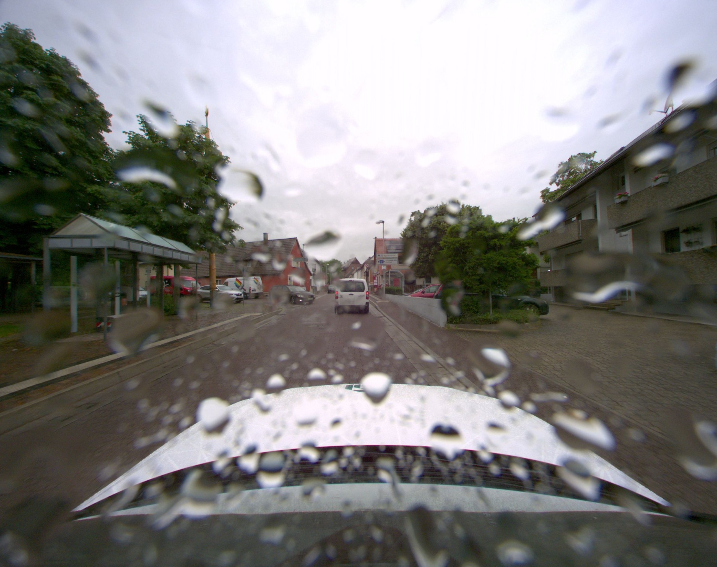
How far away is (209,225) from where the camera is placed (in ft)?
38.9

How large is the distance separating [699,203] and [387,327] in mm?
11160

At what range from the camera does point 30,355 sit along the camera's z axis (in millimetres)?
5240

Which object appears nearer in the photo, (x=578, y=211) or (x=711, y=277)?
(x=711, y=277)

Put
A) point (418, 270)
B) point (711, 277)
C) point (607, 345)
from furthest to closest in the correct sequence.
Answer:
point (418, 270) > point (711, 277) > point (607, 345)

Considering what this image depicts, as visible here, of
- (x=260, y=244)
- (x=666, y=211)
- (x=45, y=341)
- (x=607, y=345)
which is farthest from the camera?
(x=260, y=244)

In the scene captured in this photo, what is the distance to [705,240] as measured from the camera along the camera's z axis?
403 inches

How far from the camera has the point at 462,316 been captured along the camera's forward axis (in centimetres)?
855

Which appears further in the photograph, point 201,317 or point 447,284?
point 201,317

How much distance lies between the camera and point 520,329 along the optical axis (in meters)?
8.12

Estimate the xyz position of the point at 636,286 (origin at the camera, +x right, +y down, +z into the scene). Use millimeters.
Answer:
(13210, 223, 12991)

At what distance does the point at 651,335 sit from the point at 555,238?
1441 centimetres

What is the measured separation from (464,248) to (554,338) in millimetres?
3541

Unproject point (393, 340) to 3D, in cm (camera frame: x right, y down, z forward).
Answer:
(79, 152, 708)

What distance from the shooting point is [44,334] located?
24.2 feet

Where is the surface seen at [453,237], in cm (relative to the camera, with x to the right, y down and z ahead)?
(308, -148, 915)

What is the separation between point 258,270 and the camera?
115 ft

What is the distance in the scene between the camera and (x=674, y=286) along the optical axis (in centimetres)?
1162

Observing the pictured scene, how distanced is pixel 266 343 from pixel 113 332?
4.72 meters

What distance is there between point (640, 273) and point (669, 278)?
1.41 m

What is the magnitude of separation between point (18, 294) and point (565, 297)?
36.4m

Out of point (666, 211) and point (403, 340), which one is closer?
point (403, 340)

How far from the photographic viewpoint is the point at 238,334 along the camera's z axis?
8.44 meters
